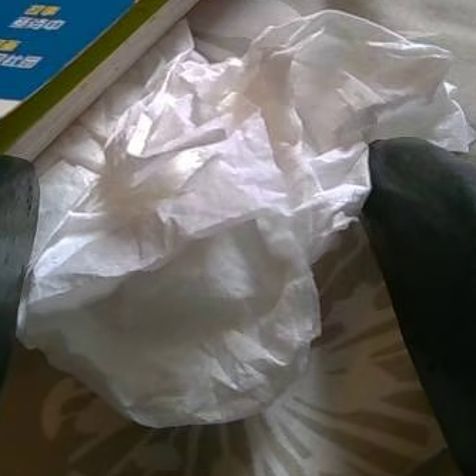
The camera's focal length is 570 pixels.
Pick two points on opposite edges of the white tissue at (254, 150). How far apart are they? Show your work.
Actual size ≈ 7.8 cm
Opposite edges: (85, 380), (353, 17)
Size in pixels = √((353 - 85)² + (380 - 17)²) = 451 px
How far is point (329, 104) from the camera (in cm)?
10.1
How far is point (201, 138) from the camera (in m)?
0.094
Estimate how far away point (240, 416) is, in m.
0.085
